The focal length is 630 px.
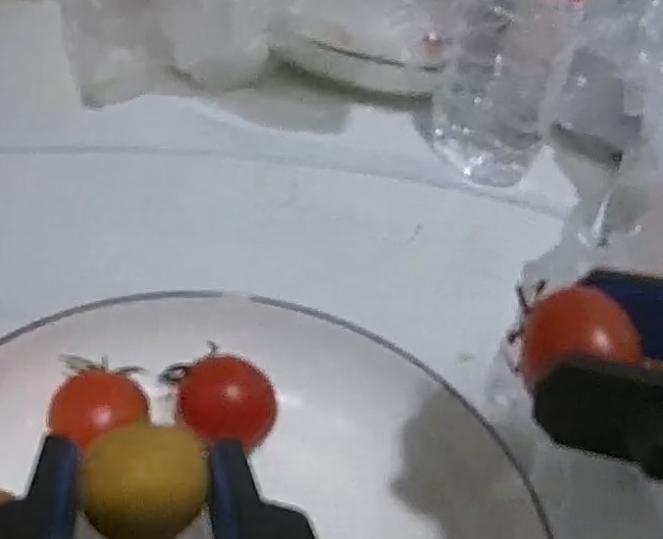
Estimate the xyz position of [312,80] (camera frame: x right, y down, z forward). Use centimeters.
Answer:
(-0.8, -12.0, 38.9)

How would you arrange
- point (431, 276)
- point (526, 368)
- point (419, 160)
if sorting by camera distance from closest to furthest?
point (526, 368), point (431, 276), point (419, 160)

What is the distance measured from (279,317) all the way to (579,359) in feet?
0.33

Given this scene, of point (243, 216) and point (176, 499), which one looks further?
point (243, 216)

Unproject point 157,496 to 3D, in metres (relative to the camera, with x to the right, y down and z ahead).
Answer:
(-0.029, 0.039, 0.100)

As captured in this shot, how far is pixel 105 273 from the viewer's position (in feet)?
0.74

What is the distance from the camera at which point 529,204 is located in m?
0.34

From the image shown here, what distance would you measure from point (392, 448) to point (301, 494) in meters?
0.03

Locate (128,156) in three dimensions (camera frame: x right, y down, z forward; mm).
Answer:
(-96, -56, 288)

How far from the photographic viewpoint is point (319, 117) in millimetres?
354

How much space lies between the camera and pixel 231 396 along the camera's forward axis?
163 millimetres

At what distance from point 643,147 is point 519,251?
0.08m

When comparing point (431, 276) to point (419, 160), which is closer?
point (431, 276)

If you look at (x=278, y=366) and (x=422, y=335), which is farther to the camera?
(x=422, y=335)

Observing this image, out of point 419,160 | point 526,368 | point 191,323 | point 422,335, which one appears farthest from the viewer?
point 419,160

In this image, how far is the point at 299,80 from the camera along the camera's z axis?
0.39m

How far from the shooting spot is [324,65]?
36.2 centimetres

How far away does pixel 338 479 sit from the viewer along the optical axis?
0.17m

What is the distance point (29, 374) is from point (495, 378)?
16.4cm

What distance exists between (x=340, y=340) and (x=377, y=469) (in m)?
0.04

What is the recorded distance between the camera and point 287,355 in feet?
0.61

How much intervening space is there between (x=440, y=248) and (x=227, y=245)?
9.8 centimetres

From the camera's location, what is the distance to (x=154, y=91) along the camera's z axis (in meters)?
0.34
